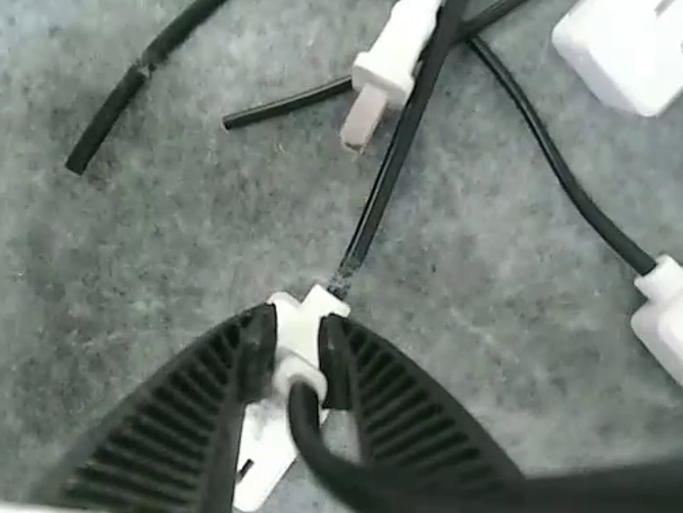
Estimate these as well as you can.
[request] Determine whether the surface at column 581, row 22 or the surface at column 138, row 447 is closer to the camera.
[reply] the surface at column 138, row 447
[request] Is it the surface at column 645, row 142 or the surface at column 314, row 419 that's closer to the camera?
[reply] the surface at column 314, row 419
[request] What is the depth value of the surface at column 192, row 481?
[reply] 8.7cm
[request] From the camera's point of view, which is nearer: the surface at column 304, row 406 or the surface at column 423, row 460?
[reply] the surface at column 423, row 460
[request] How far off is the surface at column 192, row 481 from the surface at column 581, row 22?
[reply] 13.8cm
